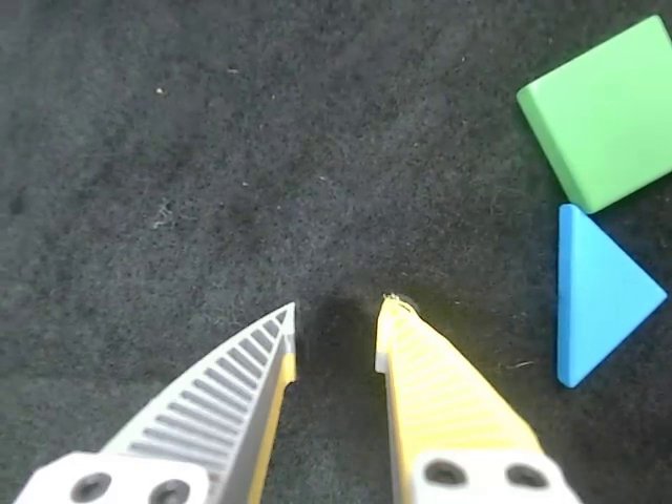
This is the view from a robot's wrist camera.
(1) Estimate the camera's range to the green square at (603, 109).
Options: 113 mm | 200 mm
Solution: 113 mm
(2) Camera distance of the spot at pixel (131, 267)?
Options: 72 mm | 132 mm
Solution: 132 mm
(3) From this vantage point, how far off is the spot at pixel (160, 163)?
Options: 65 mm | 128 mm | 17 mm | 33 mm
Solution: 128 mm
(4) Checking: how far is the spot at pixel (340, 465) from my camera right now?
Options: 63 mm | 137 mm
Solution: 137 mm
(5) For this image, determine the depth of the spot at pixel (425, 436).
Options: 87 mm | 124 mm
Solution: 87 mm
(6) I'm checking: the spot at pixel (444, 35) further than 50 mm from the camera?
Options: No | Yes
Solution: Yes
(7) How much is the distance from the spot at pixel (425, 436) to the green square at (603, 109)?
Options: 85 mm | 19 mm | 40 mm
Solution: 85 mm
